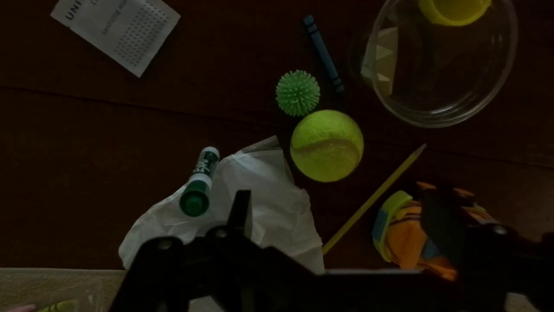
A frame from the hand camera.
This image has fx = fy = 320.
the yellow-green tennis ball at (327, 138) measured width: 6.2 cm.
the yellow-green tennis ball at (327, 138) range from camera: 25.7 cm.
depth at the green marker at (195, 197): 19.5 cm.
